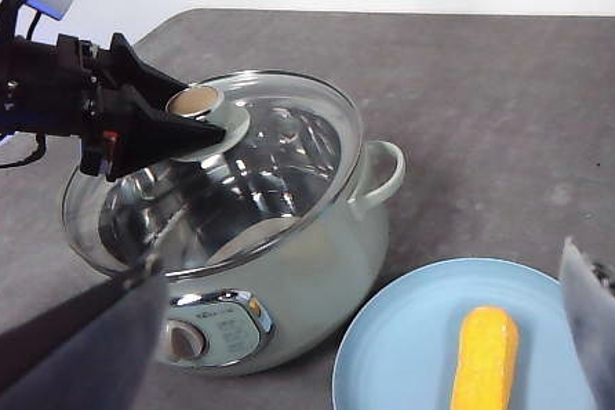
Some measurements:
Prompt: Give the straight-line distance between the yellow corn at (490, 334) and the tool tip. Answer in m. Digits only.
Response: 0.327

Prompt: Must the jaws be moved left so they line up with the plate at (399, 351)?
Response: no

Prompt: You're trying to reach the knob. Move left or right?
Response: left

Prompt: The plate: still ahead of the fingertips after they advance 0.6 metres in the direction they face?
Response: no

